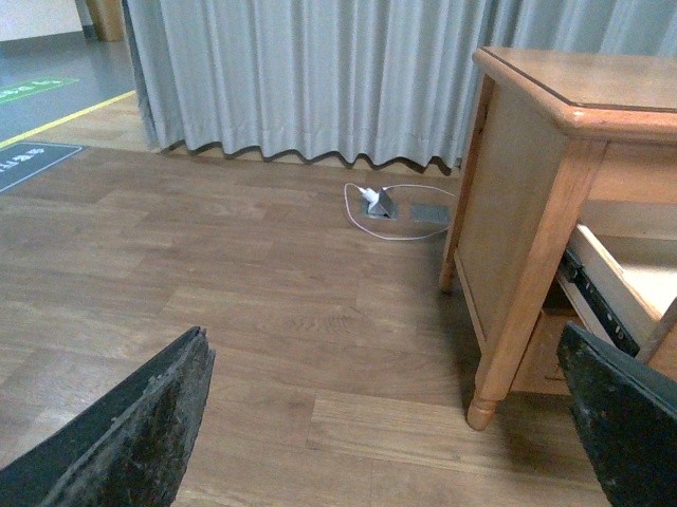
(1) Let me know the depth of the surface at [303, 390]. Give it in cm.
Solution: 73.9 centimetres, roughly.
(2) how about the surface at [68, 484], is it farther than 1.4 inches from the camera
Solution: yes
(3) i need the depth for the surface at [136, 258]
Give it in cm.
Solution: It's about 104.3 centimetres away.
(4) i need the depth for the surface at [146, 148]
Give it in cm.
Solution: 165.4 centimetres or so.
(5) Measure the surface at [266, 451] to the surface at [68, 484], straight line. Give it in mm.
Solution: They're about 641 millimetres apart.
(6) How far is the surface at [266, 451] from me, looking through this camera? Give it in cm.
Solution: It's about 63.7 centimetres away.
